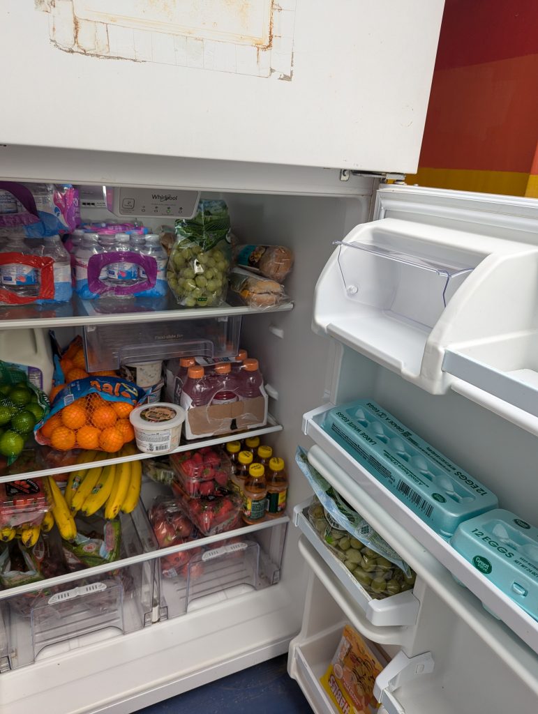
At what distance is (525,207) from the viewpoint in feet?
2.31

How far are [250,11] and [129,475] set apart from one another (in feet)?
4.15

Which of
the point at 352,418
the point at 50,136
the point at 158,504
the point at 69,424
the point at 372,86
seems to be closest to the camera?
the point at 50,136

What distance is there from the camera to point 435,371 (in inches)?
26.8

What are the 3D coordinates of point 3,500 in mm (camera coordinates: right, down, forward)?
(-712, 384, 1277)

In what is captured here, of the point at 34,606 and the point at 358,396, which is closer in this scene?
the point at 358,396

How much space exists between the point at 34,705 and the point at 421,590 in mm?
1119

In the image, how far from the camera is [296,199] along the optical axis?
4.29 ft

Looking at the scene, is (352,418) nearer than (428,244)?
No

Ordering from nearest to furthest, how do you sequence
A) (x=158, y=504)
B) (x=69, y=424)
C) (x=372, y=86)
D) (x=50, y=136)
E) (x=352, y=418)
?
1. (x=50, y=136)
2. (x=372, y=86)
3. (x=352, y=418)
4. (x=69, y=424)
5. (x=158, y=504)

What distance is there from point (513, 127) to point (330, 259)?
496 mm

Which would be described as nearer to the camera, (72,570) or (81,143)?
(81,143)

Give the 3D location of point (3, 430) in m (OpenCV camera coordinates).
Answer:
(-0.68, 0.19, 1.23)

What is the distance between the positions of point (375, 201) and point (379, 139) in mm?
143

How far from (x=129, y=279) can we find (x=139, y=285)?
0.03m

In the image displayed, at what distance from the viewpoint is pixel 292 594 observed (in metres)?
1.60

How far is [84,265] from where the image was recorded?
1247 millimetres

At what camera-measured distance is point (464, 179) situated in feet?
3.70

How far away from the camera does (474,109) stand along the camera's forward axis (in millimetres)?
1093

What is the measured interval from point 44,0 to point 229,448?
1.24m

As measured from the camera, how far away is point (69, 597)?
1372 millimetres

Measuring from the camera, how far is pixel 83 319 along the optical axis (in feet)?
3.64

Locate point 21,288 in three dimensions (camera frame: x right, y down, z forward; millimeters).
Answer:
(-608, -169, 1175)
